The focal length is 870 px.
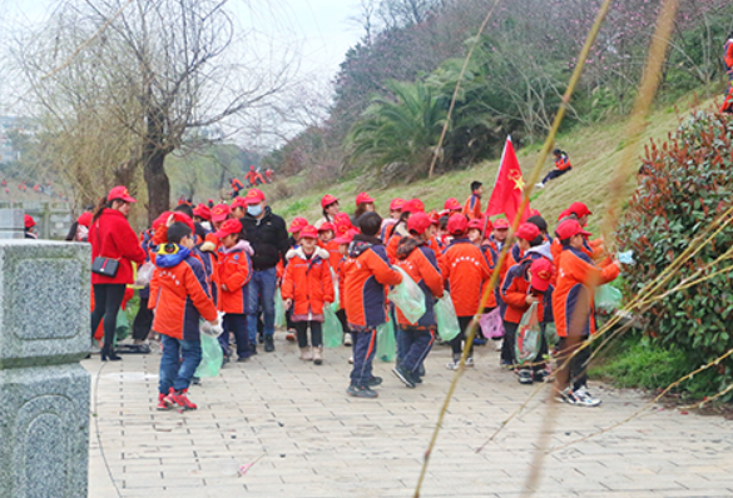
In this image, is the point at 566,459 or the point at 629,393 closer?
the point at 566,459

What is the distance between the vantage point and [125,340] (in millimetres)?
11211

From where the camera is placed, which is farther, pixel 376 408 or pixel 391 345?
pixel 391 345

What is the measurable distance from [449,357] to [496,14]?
1390 cm

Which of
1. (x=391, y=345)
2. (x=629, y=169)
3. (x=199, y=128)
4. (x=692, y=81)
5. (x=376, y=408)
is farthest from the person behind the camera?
(x=692, y=81)

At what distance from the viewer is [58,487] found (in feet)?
9.18

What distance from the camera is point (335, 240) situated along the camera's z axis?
10.1 metres

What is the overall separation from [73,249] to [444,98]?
19.1 meters

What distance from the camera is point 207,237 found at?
949 cm

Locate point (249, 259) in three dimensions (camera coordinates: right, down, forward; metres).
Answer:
(-1.33, 0.12, 9.88)

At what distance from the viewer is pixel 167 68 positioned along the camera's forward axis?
11905mm

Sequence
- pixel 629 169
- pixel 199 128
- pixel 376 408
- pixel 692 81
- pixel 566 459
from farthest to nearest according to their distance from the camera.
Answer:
pixel 692 81
pixel 199 128
pixel 376 408
pixel 566 459
pixel 629 169

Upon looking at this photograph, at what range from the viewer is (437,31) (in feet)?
85.0

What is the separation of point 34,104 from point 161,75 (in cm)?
197

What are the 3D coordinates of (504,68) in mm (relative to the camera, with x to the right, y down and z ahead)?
(3468, -4555, 21912)

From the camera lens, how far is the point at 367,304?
7.78 metres

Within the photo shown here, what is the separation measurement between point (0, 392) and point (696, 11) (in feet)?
57.7

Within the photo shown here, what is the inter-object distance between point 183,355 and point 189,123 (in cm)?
618

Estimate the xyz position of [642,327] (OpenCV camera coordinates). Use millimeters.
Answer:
(2424, 689, 7634)

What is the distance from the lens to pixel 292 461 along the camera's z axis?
223 inches

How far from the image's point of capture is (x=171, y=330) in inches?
273

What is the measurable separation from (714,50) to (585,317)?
18.6 meters

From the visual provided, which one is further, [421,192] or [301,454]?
[421,192]
